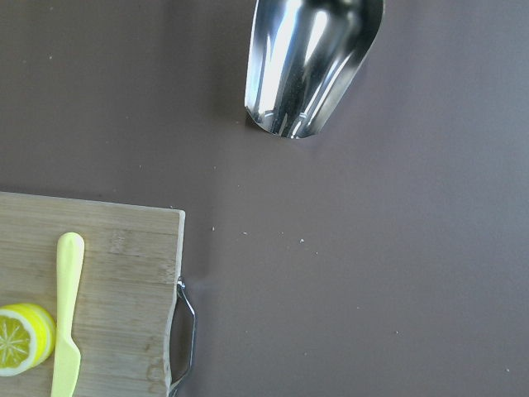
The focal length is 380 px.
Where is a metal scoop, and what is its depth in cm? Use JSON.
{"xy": [310, 61], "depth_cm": 31.1}
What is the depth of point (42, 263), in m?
0.336
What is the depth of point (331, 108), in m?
0.316
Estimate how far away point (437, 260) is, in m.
0.344
